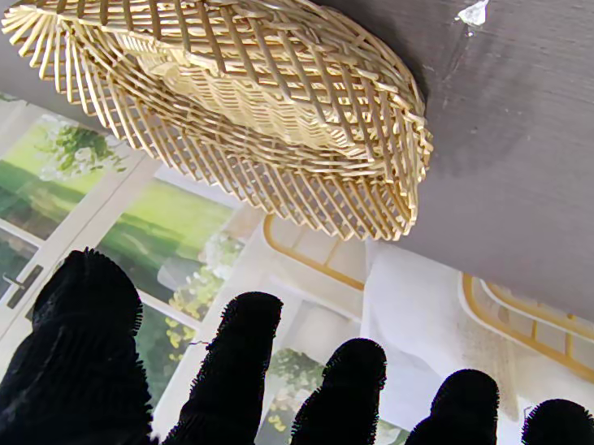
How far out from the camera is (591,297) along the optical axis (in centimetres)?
42.9

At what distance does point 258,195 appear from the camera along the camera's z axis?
0.404 meters

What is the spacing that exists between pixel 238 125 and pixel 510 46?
24.1 centimetres

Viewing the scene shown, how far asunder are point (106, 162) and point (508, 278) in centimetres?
61.7

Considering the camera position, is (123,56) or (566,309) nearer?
(123,56)

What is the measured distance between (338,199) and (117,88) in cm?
21.2

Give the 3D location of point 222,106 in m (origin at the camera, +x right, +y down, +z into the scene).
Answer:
(-0.065, -0.099, 0.383)

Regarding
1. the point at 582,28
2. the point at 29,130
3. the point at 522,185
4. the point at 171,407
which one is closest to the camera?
the point at 582,28

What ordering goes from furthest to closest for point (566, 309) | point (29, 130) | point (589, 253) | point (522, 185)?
1. point (29, 130)
2. point (566, 309)
3. point (589, 253)
4. point (522, 185)

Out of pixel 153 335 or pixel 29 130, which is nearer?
pixel 153 335

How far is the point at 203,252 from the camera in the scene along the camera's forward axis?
631 millimetres

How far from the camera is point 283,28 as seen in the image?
0.217 metres

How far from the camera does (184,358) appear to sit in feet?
1.883

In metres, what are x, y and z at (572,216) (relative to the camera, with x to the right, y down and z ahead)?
(0.195, -0.004, 0.320)

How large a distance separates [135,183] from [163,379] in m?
0.310

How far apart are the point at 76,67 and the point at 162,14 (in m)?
0.173

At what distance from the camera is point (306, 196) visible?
38.8 cm

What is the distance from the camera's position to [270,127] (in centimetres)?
37.3

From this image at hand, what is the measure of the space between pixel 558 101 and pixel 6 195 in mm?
809

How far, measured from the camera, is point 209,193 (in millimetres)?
671

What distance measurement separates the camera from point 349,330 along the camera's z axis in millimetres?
562

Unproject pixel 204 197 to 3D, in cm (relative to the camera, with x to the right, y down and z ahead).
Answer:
(-14.1, -3.7, 67.0)

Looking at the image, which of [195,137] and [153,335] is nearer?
[195,137]
